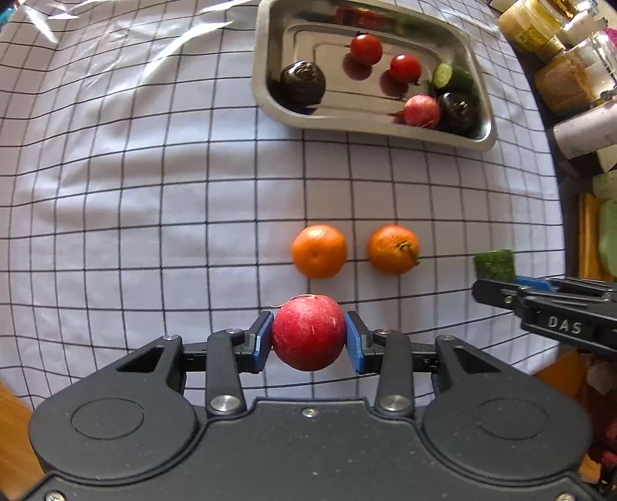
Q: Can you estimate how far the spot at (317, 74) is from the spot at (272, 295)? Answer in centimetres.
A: 19.6 centimetres
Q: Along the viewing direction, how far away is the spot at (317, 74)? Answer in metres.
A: 0.220 metres
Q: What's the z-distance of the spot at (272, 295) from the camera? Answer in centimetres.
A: 23.2 centimetres
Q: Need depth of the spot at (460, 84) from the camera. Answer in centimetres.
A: 24.3 centimetres
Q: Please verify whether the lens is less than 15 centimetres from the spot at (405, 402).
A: Yep
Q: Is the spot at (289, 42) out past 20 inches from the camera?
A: Nope
